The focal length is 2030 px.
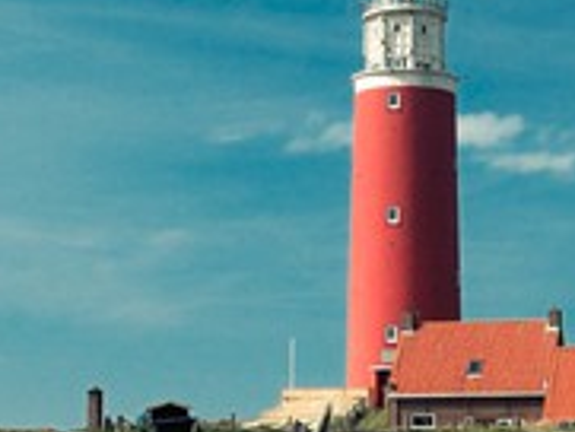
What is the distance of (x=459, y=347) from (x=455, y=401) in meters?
1.53

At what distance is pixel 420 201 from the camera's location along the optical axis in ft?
184

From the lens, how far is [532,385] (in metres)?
56.3

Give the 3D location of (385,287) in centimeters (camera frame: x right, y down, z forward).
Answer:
(278, 201, 5694)

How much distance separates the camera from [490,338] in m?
57.6

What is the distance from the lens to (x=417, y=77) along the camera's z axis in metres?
56.6

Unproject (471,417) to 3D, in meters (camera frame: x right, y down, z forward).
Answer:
(5.15, 5.64, 56.48)

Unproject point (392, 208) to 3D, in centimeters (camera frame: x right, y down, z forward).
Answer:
(291, -22, 5611)

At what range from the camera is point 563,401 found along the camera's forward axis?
5406 cm

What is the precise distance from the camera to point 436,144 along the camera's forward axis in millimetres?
56586

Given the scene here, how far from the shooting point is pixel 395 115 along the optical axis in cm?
5648

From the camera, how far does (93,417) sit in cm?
5023

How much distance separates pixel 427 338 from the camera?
5673cm
